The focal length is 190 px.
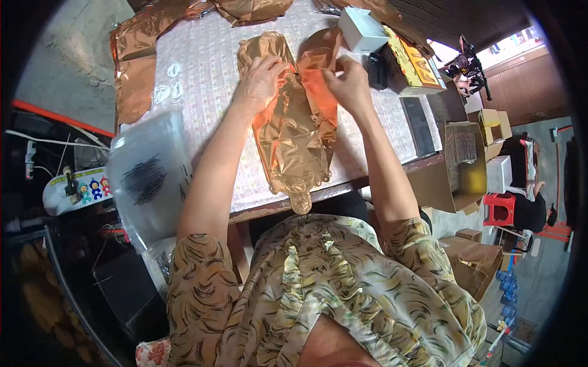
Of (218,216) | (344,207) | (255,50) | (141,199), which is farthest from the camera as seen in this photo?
(344,207)

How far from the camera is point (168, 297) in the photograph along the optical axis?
170 mm

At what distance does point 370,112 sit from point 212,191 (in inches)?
10.77

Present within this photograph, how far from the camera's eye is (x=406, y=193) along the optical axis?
0.926 feet

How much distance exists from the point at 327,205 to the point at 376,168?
240mm

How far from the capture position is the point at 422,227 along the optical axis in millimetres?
262

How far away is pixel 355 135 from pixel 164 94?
0.465 m

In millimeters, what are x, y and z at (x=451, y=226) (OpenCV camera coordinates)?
(1486, 399, 1232)

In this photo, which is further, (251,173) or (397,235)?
(251,173)

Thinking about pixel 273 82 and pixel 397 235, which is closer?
pixel 397 235

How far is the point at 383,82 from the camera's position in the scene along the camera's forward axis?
0.395 meters

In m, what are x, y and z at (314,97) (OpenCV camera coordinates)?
(0.053, -0.184, 0.376)

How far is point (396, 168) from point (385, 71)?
0.302 metres

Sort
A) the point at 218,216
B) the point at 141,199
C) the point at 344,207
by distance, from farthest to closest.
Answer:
the point at 344,207, the point at 141,199, the point at 218,216

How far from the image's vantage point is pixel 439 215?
1.227 m

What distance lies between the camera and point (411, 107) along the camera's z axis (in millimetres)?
398

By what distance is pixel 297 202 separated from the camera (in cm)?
36.8

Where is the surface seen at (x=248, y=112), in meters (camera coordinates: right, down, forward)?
(-0.076, -0.130, 0.328)

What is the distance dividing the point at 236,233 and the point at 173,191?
710 mm

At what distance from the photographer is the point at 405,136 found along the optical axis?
405 mm

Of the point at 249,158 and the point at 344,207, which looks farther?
the point at 344,207

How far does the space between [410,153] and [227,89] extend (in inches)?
18.27

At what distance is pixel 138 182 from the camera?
0.315m
